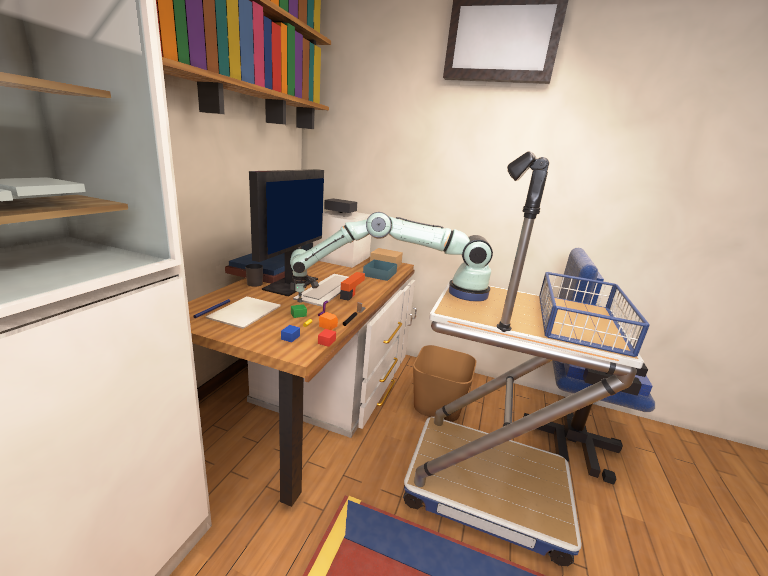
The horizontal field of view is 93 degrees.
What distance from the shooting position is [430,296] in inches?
106.23

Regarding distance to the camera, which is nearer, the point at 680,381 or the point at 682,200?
the point at 682,200

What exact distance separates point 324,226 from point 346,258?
24.8cm

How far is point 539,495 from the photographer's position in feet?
5.329

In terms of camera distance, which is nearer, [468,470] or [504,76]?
[468,470]

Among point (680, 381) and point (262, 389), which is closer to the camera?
point (262, 389)

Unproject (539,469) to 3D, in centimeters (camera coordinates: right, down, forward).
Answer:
(75.5, 88.1, 176.3)

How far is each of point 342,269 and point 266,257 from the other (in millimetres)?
680

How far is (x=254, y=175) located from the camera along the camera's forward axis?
59.59 inches

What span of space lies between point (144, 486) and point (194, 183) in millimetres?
1381

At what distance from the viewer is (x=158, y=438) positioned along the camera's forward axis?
111.1cm

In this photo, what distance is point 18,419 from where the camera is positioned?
2.469ft

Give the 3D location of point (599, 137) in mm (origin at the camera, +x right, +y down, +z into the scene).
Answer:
(1220, -852, 2057)

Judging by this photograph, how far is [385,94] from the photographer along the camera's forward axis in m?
2.371

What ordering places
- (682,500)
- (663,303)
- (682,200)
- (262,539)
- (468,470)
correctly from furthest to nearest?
(663,303) → (682,200) → (682,500) → (468,470) → (262,539)

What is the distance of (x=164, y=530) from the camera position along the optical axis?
47.79 inches

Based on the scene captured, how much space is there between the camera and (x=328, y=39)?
2281mm

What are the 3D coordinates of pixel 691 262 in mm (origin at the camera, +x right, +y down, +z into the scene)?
(1770, -147, 2092)

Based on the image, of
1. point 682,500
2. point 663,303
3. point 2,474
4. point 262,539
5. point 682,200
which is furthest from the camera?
point 663,303

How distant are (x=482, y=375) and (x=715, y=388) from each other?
1.399 meters

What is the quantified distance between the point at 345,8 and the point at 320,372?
7.377 ft

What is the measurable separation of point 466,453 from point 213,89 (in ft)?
6.334

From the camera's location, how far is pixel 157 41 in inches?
35.14
